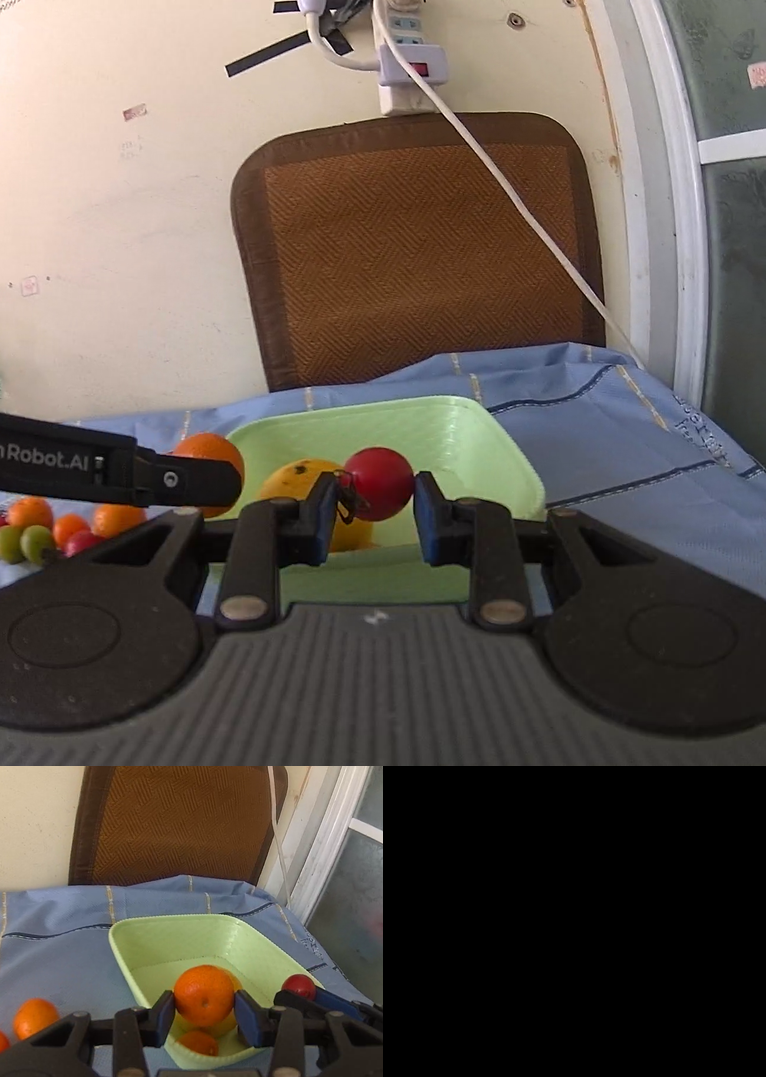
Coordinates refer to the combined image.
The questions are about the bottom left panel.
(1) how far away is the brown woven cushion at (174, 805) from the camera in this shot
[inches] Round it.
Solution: 14 in
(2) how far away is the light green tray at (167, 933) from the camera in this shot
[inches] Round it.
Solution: 11 in
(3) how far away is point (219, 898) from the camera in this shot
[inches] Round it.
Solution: 17 in
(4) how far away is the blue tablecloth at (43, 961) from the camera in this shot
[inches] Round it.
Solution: 9 in
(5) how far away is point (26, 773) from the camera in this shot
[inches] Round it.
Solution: 10 in
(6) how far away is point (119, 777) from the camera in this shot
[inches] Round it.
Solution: 12 in
